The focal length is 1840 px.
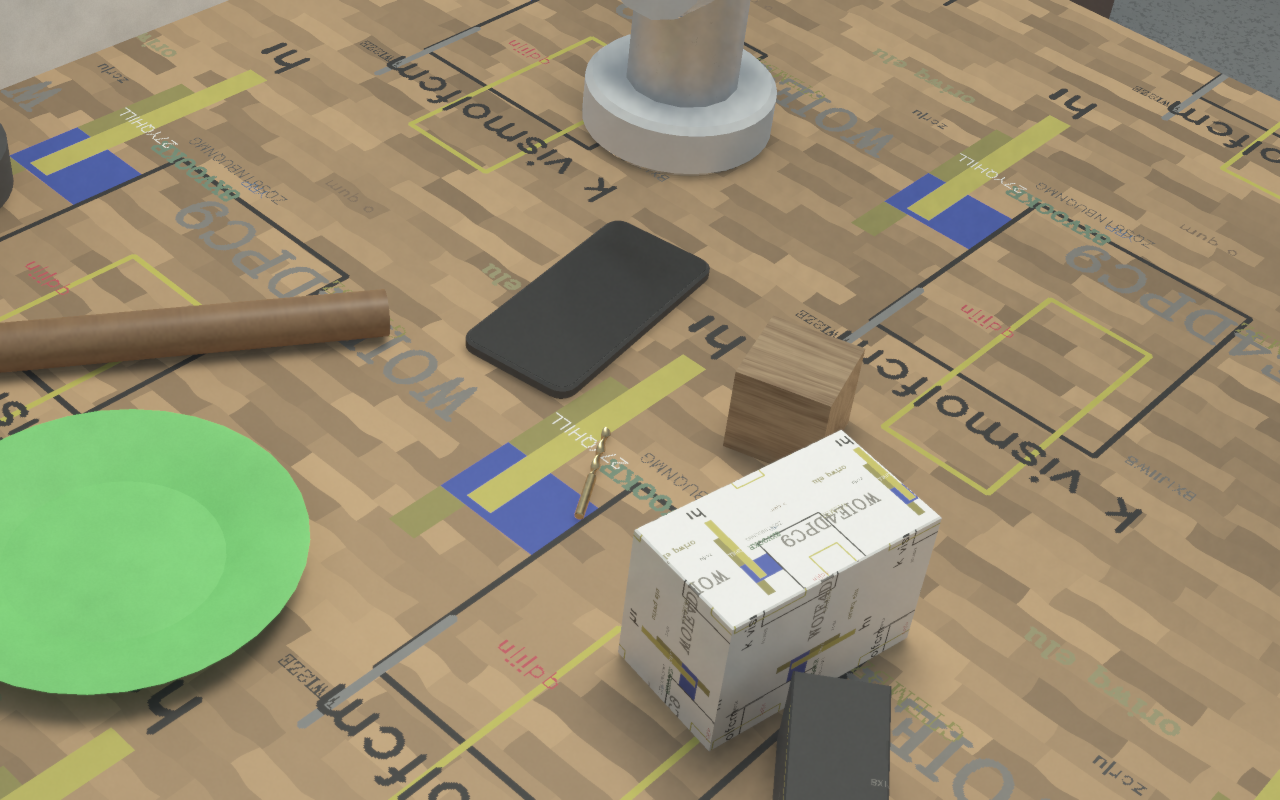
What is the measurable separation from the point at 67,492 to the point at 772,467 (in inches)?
13.09

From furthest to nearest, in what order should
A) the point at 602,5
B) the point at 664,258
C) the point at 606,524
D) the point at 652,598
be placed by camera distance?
1. the point at 602,5
2. the point at 664,258
3. the point at 606,524
4. the point at 652,598

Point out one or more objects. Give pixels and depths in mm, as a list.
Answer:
- phone [587, 309]: 995 mm

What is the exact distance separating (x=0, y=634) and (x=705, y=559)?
0.305 meters

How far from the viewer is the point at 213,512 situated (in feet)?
2.829

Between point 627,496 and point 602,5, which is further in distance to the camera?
point 602,5

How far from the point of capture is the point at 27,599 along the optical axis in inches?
32.02

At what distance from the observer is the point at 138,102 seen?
1116 mm

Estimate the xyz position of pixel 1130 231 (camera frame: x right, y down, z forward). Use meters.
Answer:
(0.297, -0.102, 1.113)

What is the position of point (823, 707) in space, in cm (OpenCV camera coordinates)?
(7.5, 12.6, 75.4)

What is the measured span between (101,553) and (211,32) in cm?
46.2

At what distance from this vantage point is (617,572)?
2.836ft

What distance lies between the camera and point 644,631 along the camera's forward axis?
31.47 inches

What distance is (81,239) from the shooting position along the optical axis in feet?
3.320

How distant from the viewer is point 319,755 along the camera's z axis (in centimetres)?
77.1

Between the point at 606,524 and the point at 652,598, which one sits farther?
the point at 606,524

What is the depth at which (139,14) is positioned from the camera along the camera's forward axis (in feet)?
3.815

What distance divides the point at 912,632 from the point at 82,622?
37.5 centimetres
